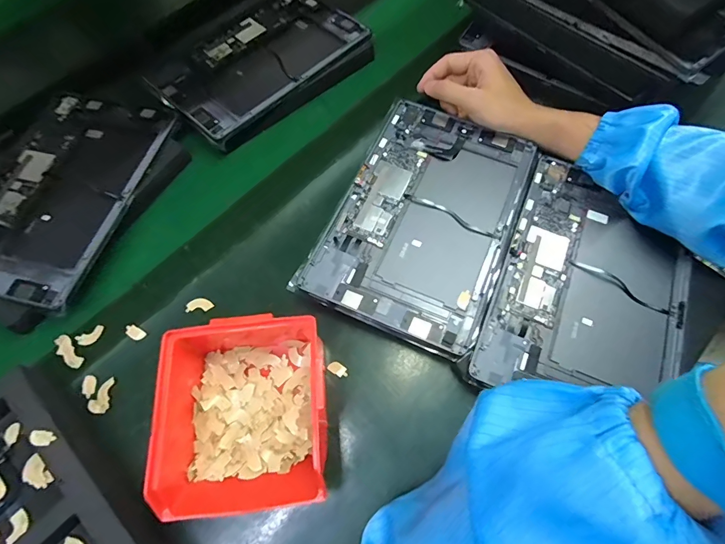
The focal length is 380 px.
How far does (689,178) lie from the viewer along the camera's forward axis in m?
0.311

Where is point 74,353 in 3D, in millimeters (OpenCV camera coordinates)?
(-265, 76, 379)

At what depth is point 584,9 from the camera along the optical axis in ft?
1.249

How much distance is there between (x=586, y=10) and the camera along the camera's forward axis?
381mm

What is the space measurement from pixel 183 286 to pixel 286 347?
126 mm

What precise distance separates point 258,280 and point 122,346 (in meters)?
0.136

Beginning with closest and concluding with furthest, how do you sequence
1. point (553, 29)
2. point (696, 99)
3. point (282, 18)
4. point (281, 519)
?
point (281, 519) < point (696, 99) < point (553, 29) < point (282, 18)

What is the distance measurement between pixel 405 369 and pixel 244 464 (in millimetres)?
154

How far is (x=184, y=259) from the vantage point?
41.0cm

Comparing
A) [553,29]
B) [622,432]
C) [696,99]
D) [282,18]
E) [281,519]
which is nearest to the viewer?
[622,432]

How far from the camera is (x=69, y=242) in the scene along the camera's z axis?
1.366 ft

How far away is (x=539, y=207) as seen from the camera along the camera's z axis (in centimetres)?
38.4

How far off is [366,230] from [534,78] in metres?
0.305

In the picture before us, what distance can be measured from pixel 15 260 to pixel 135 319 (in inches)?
5.52

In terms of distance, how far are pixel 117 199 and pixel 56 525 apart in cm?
29.5

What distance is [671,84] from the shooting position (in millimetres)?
375

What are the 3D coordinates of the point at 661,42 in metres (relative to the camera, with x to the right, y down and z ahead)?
(0.280, -0.215, 0.334)

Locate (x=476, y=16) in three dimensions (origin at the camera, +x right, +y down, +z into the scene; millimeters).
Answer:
(150, -335, 487)

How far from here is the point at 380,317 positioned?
1.149 feet

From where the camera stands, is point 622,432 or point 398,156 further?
point 398,156

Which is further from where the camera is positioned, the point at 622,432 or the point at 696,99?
the point at 696,99

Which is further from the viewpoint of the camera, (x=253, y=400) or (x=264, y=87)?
(x=264, y=87)

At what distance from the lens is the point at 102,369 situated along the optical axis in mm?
375
